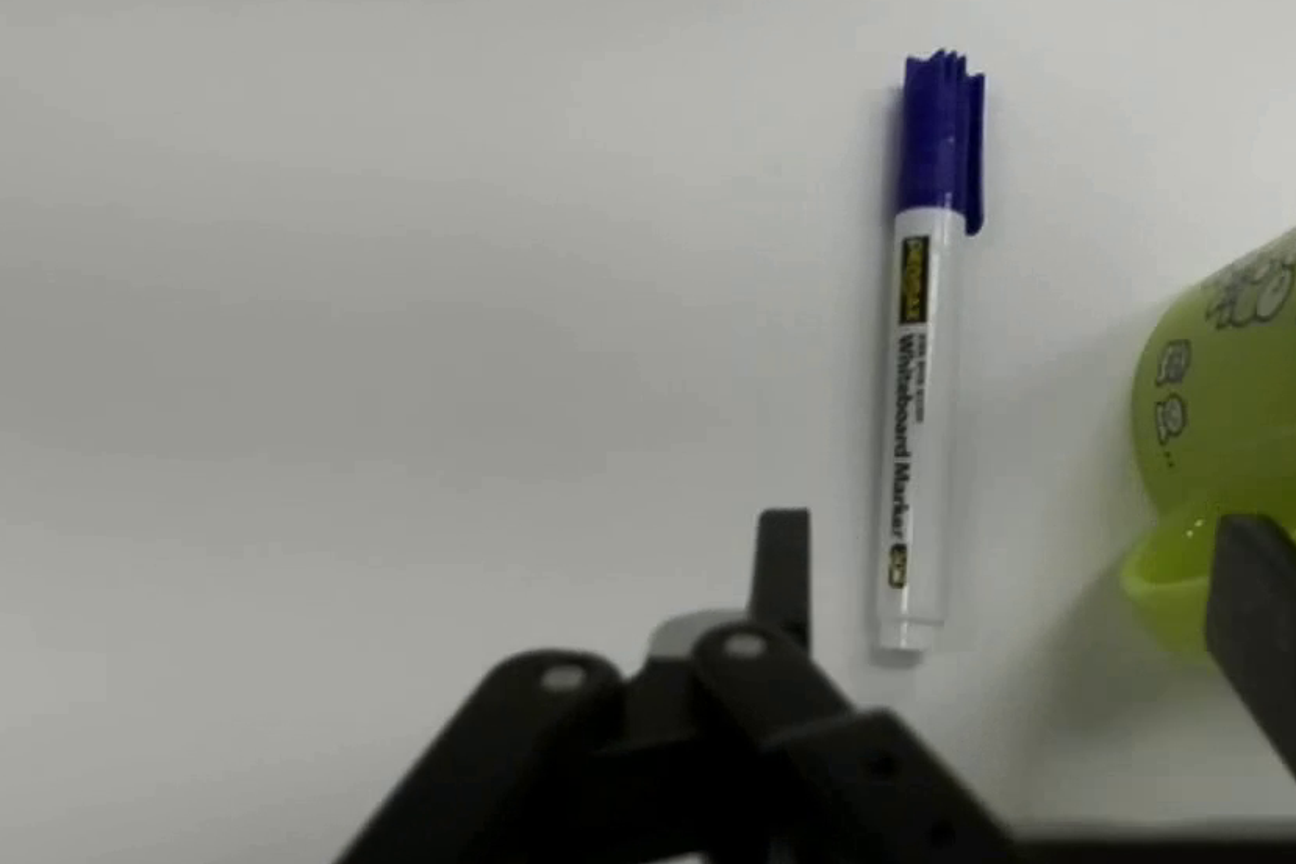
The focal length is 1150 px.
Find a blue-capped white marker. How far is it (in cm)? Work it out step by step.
Position in the image: (941, 217)
Edges: (902, 650), (951, 53)
Apparent size = √((951 - 902)² + (650 - 53)²) = 599 px
Actual size ≈ 13.0 cm
Depth = focal length × actual size / apparent size = 1150 × 13.0 / 599 = 25.0 cm
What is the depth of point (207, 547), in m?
0.21
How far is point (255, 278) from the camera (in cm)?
22.3
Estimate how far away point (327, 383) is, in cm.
22.3
